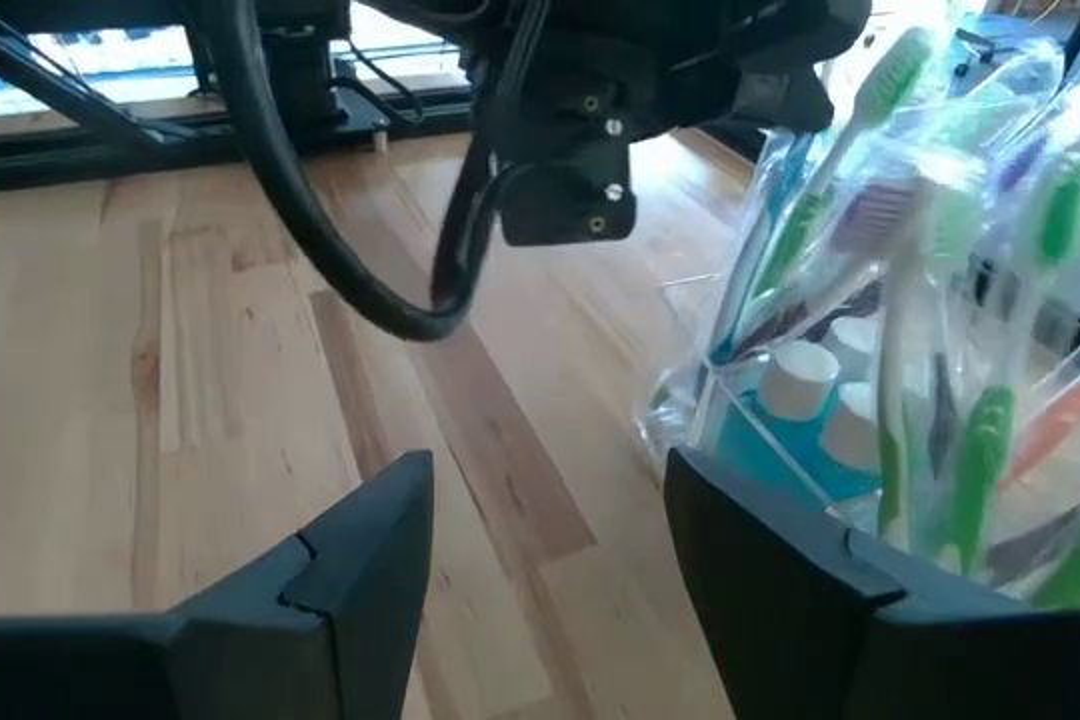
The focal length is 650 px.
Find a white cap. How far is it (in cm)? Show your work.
Position in the image: (799, 379)
Opposite edges: (781, 416), (815, 344)
Size in the image = √((815 − 781)² + (416 − 344)²) = 80 px
Real size ≈ 2.8 cm
Depth = focal length × real size / size in the image = 650 × 2.8 / 80 = 22.7 cm
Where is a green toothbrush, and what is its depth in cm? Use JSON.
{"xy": [981, 459], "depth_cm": 18.2}
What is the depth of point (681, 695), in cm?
22.9
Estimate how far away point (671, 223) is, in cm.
49.4
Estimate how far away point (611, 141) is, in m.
0.204
